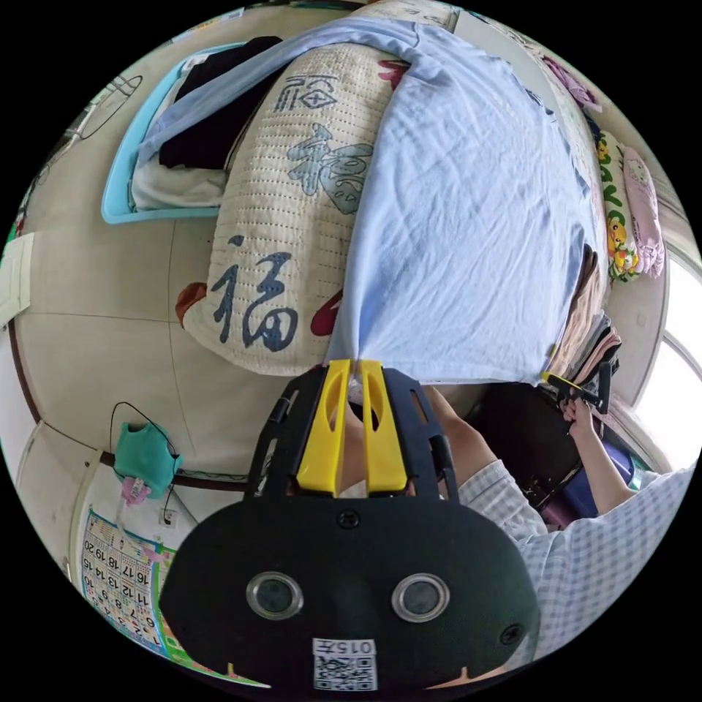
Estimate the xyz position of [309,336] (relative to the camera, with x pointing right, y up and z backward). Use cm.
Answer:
(-4.4, 2.3, -20.5)

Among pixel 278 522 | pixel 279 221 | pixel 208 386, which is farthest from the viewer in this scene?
pixel 208 386

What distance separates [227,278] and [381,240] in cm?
15.7

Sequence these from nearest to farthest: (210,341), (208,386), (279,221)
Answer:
1. (279,221)
2. (210,341)
3. (208,386)

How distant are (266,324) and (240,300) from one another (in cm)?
3.7

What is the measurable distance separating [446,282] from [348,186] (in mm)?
151

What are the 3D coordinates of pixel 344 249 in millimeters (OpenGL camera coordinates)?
(-9, 106, -185)

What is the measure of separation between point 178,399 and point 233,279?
0.876 m

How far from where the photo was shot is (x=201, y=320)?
0.706 feet

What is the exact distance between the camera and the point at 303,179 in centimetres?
14.4

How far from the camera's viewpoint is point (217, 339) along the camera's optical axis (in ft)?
0.669

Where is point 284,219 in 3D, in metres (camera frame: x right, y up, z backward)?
(-0.062, 0.126, -0.156)

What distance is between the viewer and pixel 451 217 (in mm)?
184

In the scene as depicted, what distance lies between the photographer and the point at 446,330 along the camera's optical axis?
250mm

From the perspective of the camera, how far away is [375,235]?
0.552 ft

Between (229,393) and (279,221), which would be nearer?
(279,221)

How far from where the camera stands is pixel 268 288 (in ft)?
0.583

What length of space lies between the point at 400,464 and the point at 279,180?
9.15 inches

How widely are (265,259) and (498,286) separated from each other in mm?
307

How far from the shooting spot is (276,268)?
0.563ft

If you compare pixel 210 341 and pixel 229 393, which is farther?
pixel 229 393

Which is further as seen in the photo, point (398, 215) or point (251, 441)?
point (251, 441)

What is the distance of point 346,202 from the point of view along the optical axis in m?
0.165
